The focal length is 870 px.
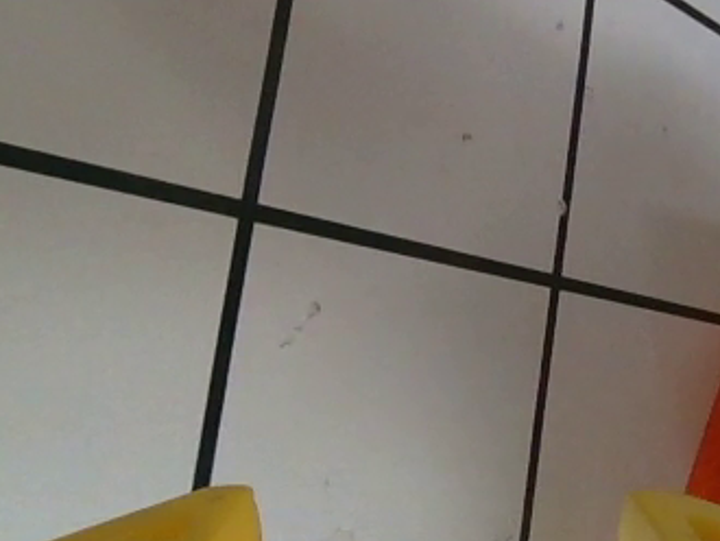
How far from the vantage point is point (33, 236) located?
157mm

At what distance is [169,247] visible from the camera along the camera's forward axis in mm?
173

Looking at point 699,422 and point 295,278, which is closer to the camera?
point 295,278

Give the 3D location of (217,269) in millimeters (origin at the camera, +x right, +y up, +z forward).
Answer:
(-29, 0, 179)

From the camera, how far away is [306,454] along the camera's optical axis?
0.194 m

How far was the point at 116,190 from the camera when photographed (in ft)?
0.545

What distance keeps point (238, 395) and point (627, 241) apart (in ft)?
0.451

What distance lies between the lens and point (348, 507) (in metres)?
0.201

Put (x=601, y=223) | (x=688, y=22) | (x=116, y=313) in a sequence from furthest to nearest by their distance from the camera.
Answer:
(x=688, y=22)
(x=601, y=223)
(x=116, y=313)

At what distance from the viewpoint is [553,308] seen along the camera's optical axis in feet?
0.794

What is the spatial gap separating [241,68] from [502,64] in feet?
0.260

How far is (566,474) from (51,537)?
143 millimetres

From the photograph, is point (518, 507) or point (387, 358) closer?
point (387, 358)

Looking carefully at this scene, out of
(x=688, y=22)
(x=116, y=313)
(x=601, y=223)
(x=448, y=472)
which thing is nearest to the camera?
(x=116, y=313)

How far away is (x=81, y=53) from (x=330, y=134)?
0.057 metres

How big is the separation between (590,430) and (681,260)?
2.73 inches

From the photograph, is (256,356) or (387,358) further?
(387,358)

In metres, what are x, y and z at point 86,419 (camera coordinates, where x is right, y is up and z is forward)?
(-0.050, -0.027, 0.165)

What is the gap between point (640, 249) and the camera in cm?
26.6

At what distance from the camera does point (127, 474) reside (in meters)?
0.170

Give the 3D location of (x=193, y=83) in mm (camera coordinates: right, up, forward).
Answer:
(-33, 38, 174)

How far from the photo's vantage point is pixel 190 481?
177 mm

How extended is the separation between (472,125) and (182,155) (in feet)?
0.266
